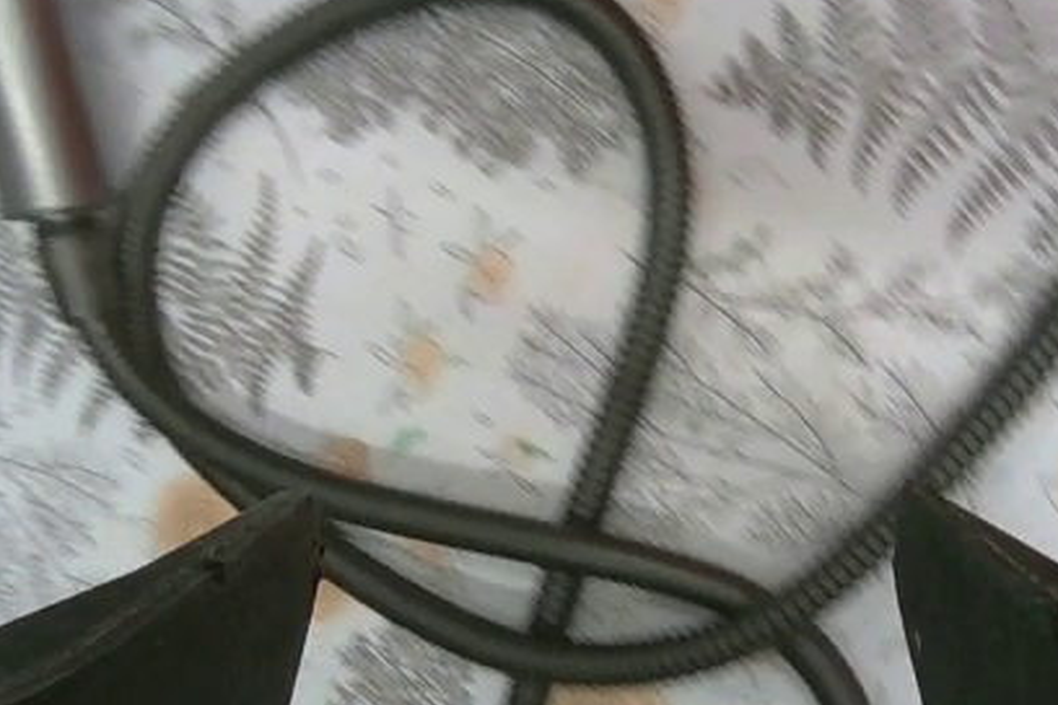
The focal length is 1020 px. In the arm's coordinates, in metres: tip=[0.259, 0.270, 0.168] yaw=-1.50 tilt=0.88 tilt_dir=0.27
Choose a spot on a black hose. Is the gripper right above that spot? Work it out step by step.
Black hose: at (99, 257)
Going straight down, the gripper lands at: (733, 442)
Gap right in the picture ≈ -0.202 m
Gap up in the picture ≈ 0.056 m
Picture right, in the arm's axes = (cos(yaw), sin(yaw)) = (cos(-1.50), sin(-1.50)) = (0.071, -0.997)
Picture up, in the arm's axes = (-sin(yaw), cos(yaw)) = (0.997, 0.071)
Move = gap right * picture right + gap up * picture up = -0.202 * (0.071, -0.997) + 0.056 * (0.997, 0.071) = (0.041, 0.205) m
New position = tip + move = (0.259, 0.270) + (0.041, 0.205) = (0.300, 0.475) m
Length of the move = sqrt(0.041^2 + 0.205^2) = 0.209 m
Lined up (within 0.02 m)? 0.209 >= 0.02, so no
